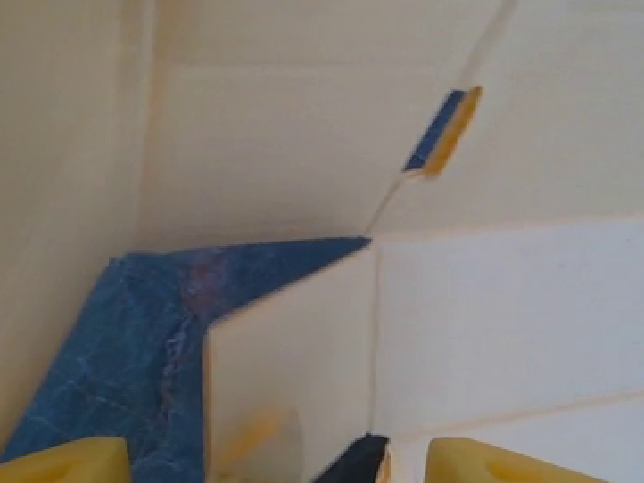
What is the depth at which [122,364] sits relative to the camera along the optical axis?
0.148 meters

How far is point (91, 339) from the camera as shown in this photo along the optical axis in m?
0.148

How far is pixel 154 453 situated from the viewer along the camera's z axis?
0.146 meters

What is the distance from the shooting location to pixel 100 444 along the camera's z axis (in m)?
0.086

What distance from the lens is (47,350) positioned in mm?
144

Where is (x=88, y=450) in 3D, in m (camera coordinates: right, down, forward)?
(-0.028, 0.025, 0.084)

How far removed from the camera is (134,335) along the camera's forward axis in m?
0.150

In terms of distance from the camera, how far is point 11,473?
78mm

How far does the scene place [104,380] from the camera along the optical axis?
5.77 inches

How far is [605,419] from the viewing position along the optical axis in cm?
17.2
